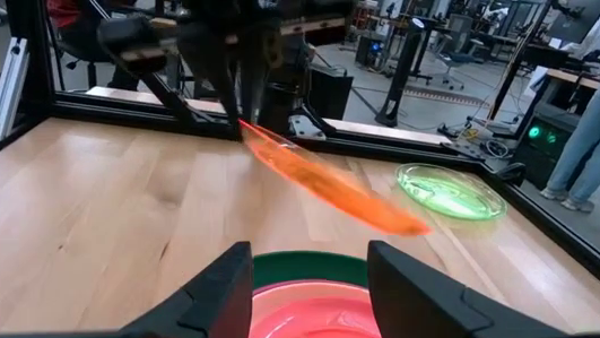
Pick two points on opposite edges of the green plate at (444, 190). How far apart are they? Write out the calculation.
Physical size ≈ 15.9 cm
Edge pixels: (397, 175), (505, 211)
Apparent size = sqrt((505 - 397)^2 + (211 - 175)^2) = 114 px
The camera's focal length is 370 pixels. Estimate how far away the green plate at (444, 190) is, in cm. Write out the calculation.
Distance from the camera = focal length * physical size / apparent size = 370 * 15.9 / 114 = 51.6 cm
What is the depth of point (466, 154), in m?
0.652
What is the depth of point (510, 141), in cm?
358.5
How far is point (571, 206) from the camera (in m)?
2.794
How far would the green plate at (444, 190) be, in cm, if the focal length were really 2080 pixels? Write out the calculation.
Distance from the camera = focal length * physical size / apparent size = 2080 * 15.9 / 114 = 290.1 cm
